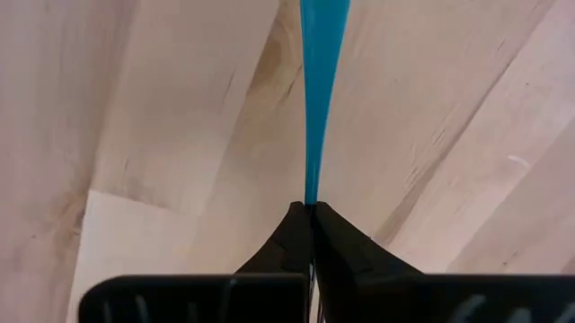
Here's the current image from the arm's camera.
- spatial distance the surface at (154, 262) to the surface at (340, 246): 10.2 centimeters
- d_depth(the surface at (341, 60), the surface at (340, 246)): 3.4 centimeters
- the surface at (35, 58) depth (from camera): 9.4 centimeters
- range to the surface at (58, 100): 10.0 centimeters
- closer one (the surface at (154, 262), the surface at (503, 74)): the surface at (503, 74)
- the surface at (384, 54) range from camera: 10.6 centimeters
